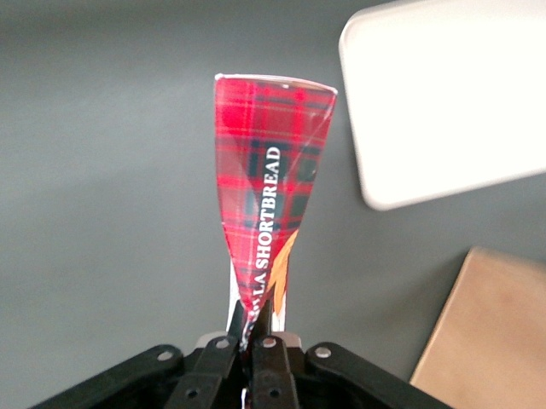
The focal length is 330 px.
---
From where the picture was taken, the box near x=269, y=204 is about 113 mm away.
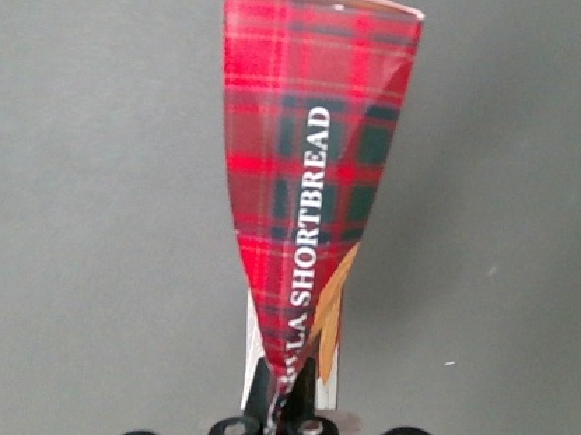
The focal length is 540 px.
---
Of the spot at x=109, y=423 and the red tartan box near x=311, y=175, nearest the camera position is the red tartan box near x=311, y=175.
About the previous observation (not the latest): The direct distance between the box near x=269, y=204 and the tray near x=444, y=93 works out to 452 mm.
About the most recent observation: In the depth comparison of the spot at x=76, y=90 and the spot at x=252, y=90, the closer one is the spot at x=252, y=90.
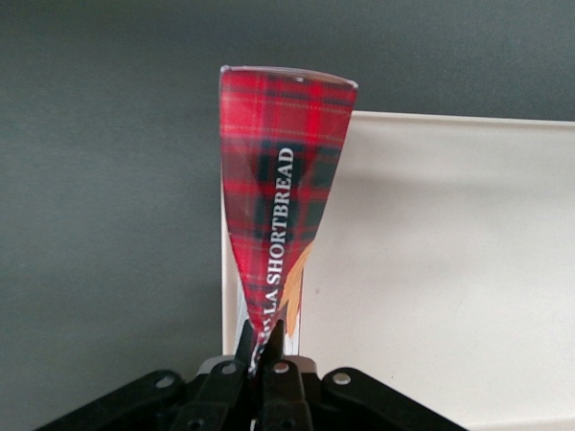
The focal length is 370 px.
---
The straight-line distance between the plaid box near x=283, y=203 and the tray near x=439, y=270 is 219 mm.
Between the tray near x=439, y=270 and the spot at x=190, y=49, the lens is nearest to the spot at x=190, y=49.
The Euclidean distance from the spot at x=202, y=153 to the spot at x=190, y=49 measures 66 mm.
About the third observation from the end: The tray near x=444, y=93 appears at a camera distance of 461 mm.
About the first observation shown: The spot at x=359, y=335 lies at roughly 572 mm from the camera.
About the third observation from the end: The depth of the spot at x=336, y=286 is 541 mm.
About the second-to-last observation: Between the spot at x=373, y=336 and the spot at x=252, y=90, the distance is 342 mm.
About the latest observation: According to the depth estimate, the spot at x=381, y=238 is 278 mm from the camera.
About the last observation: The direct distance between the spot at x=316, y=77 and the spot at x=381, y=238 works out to 190 mm.
